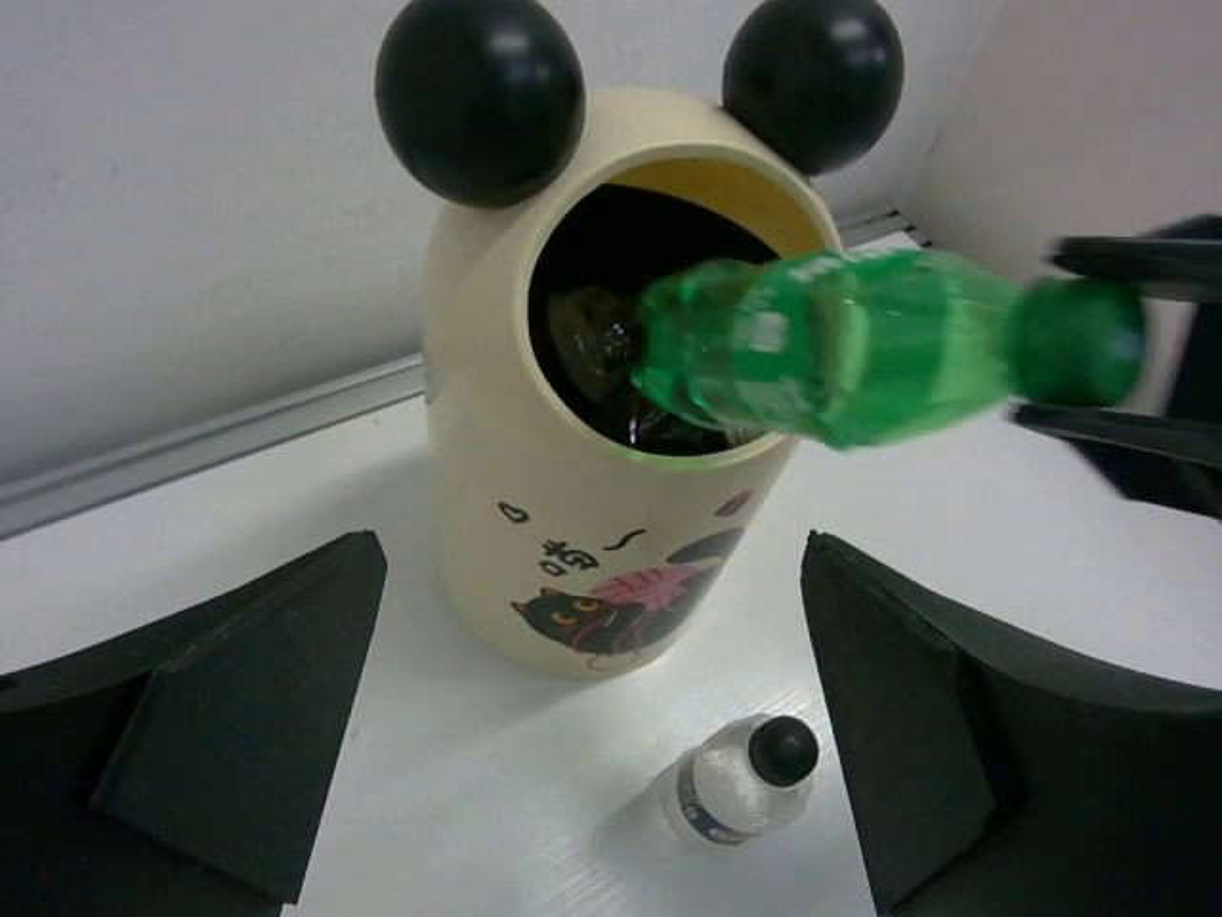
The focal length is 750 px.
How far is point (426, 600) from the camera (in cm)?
52.0
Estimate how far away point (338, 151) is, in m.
0.514
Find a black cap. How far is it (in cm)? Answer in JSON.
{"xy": [783, 749], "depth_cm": 34.8}
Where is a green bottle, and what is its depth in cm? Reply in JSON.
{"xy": [863, 348], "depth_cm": 19.1}
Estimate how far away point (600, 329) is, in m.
0.381
